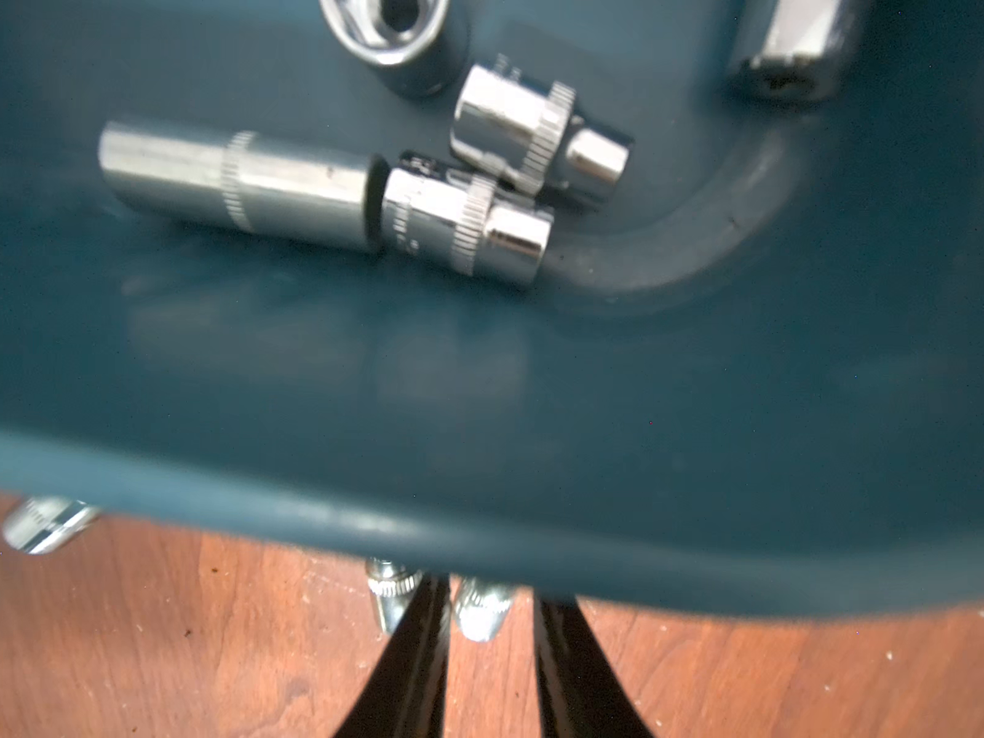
Could you tell me how long the short socket at 521,134 is in the real world (inches)?
Answer:
1.2 in
Find the distance between the short socket at 521,134 and the camera. [inches]
Answer:
2.7 in
